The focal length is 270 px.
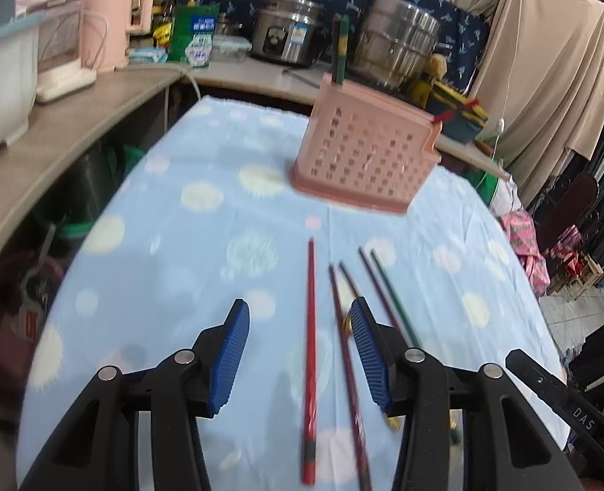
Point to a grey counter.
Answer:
(54, 153)

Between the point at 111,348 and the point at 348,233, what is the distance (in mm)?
275

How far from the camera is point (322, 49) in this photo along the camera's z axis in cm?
98.1

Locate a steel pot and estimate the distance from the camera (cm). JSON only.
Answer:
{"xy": [400, 44], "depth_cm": 63.5}

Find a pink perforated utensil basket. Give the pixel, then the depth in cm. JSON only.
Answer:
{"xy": [365, 157], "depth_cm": 31.5}

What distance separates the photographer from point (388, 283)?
288mm

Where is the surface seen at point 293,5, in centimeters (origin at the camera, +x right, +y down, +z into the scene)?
(-2.5, -77.1, 62.8)

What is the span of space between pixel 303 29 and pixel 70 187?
2.687ft

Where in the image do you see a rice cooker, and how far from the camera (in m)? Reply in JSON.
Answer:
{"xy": [292, 35], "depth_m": 0.697}

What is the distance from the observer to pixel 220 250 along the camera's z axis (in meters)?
0.253

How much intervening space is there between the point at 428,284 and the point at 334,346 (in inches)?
6.04

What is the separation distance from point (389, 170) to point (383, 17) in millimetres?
673

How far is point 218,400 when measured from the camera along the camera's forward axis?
0.220ft

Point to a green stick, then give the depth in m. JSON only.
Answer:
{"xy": [341, 51], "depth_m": 0.217}

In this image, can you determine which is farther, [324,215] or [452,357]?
[324,215]

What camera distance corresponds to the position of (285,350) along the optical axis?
0.210 metres

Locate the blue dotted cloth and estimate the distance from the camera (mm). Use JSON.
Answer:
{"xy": [192, 229], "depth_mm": 258}

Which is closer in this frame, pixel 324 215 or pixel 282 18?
pixel 324 215

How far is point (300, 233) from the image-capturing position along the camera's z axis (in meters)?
0.300

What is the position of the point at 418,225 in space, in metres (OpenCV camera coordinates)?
(0.174, -0.028, 0.382)

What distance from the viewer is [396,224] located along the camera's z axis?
36.5 cm

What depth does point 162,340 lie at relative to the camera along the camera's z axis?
0.599 feet

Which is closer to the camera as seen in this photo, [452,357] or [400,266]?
[452,357]
